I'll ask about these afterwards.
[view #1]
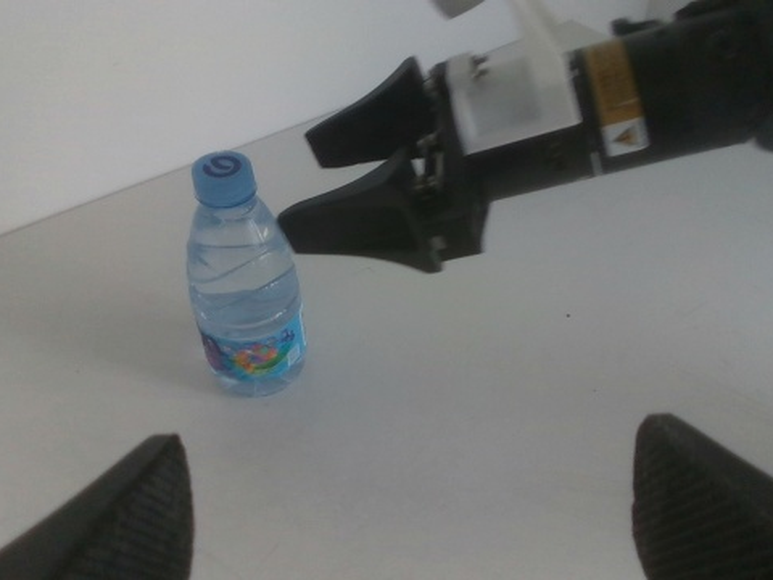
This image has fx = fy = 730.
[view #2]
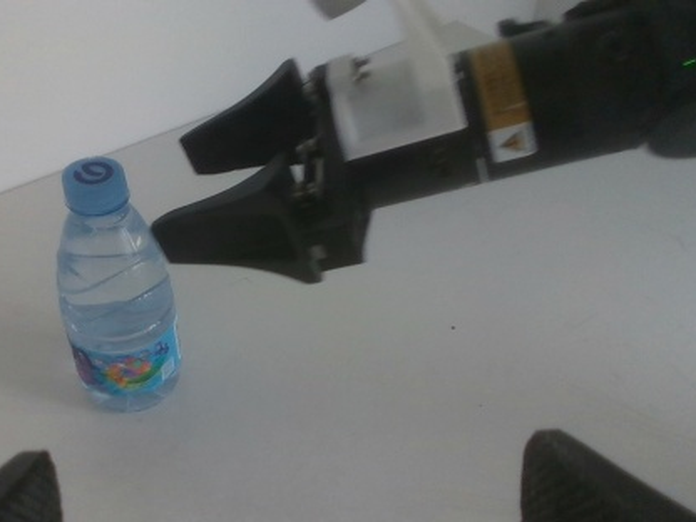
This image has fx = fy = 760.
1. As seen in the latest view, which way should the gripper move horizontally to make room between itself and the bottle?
right
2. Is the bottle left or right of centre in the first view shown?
left
